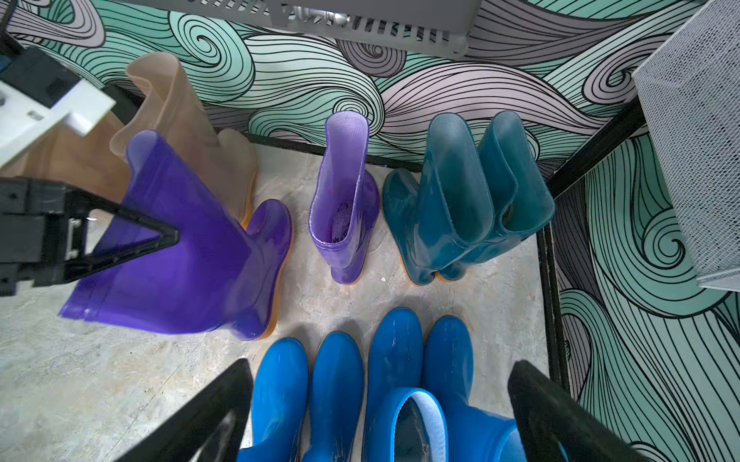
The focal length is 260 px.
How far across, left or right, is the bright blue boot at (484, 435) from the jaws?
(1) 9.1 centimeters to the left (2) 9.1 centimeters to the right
2
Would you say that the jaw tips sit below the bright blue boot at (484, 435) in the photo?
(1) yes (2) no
2
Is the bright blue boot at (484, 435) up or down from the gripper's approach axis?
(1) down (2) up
1
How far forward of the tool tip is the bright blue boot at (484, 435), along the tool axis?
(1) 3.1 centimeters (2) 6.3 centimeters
2
